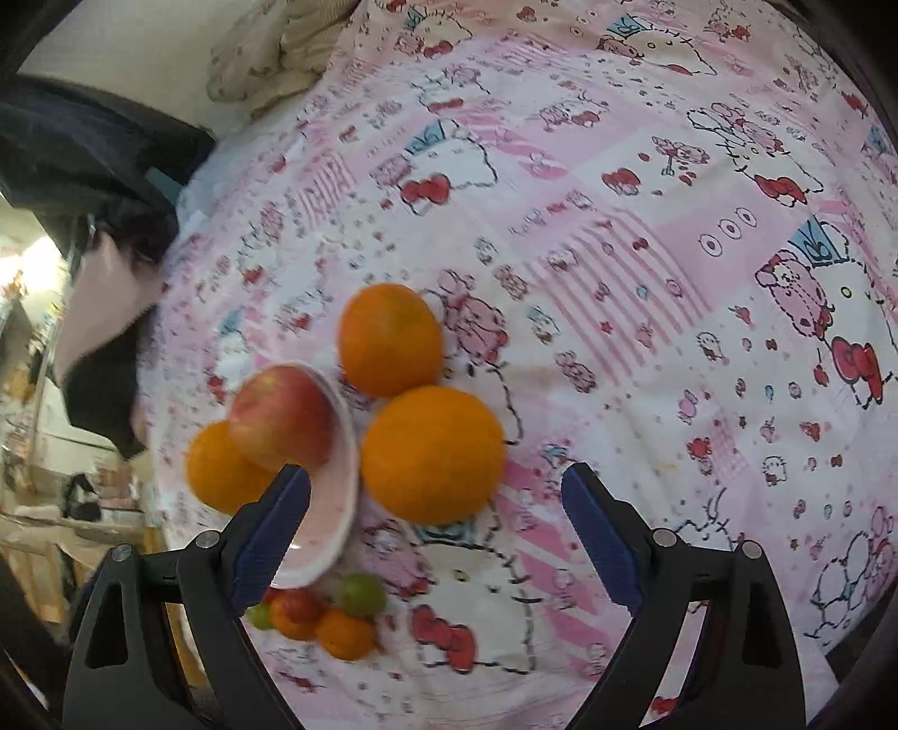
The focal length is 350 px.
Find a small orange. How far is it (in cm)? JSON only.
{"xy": [388, 338], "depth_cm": 20.5}
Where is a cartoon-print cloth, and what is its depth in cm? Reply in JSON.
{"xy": [646, 234], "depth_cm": 18.0}
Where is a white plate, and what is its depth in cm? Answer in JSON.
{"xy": [322, 533], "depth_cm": 24.7}
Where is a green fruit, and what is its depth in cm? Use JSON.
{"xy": [360, 597], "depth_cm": 19.9}
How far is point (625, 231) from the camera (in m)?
0.19
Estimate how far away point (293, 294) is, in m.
0.34
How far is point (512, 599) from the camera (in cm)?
17.0
